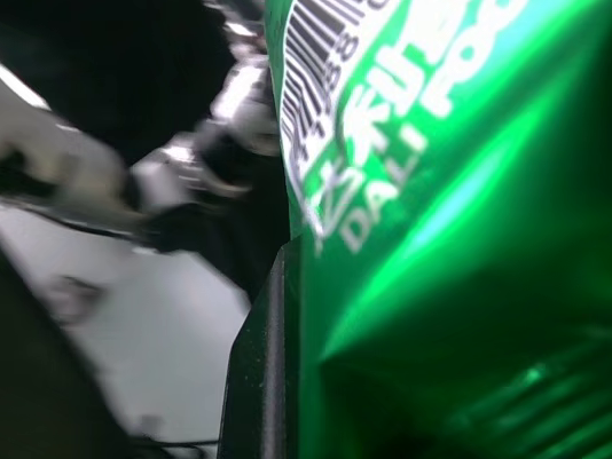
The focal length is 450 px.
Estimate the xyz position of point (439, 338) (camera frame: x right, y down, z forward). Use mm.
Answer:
(18, 15, 63)

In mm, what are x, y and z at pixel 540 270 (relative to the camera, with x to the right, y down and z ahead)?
(29, 5, 58)

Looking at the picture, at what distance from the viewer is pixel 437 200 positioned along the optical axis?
6.2cm

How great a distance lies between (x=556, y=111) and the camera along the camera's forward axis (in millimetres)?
54

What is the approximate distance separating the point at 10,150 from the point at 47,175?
1.23 inches

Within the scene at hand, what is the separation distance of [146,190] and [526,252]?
371mm

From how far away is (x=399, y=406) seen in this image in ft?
0.21

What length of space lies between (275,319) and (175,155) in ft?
1.11

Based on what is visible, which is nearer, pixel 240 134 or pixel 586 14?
pixel 586 14

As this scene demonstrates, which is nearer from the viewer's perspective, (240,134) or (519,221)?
(519,221)

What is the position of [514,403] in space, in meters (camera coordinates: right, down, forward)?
(0.027, 0.023, 0.061)

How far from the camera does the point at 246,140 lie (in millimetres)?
376

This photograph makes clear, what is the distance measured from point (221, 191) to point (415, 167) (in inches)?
13.71

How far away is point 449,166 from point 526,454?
0.04m

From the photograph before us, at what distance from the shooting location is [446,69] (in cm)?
6.7

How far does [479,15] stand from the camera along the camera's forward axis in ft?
0.21

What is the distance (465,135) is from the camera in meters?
0.06

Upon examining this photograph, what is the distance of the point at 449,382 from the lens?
64 millimetres

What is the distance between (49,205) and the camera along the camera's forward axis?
1.102ft

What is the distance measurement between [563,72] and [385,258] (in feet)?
0.10
